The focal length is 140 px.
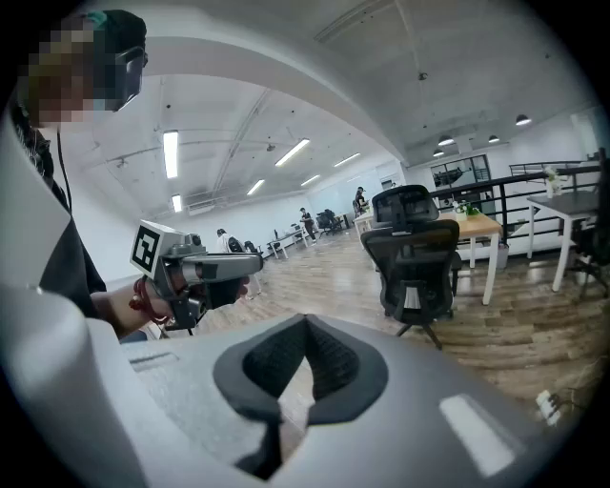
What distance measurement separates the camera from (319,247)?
541.0 centimetres

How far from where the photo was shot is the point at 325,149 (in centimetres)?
532.1

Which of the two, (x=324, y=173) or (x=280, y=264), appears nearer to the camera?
(x=280, y=264)

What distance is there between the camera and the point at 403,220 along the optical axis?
0.571 meters

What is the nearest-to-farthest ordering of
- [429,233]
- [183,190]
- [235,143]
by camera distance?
[429,233], [235,143], [183,190]

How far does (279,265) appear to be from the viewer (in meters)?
4.865

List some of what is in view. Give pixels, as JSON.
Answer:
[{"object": "dark railing", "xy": [534, 176]}]

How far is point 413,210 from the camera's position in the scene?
589mm

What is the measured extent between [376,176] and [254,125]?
5.139m

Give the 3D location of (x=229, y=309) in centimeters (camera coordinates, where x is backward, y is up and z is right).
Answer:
(-268.0, -137.0, -162.6)

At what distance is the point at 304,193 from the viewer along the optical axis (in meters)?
6.655

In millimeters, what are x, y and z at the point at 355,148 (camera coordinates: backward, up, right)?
(-5565, 4307, 2217)

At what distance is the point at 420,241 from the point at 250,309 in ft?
9.147

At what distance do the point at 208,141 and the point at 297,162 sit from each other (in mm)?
4062

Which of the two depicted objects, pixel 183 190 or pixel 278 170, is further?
pixel 278 170

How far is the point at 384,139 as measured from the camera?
2.228 m

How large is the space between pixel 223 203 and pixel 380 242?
589.4cm

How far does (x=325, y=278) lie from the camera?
2748 millimetres
